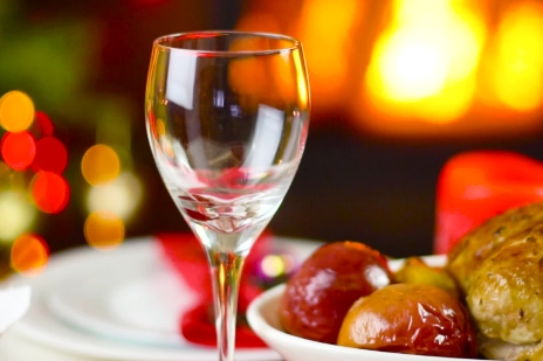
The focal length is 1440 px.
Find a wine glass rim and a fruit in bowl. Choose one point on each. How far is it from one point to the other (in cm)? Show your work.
Wine glass rim: pixel (226, 33), depth ≈ 65.1 cm
Fruit in bowl: pixel (330, 289), depth ≈ 69.0 cm
Difference across the image ≈ 12.8 cm
Depth difference = 69.0 - 65.1 = 3.9 cm
Total distance = √(difference across the image² + depth difference²) = √(12.8² + 3.9²) = 13.4 cm
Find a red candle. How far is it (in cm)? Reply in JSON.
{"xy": [489, 191], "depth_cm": 82.8}
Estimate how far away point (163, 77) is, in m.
0.616
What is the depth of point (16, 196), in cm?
120.5
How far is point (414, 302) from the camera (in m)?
0.656
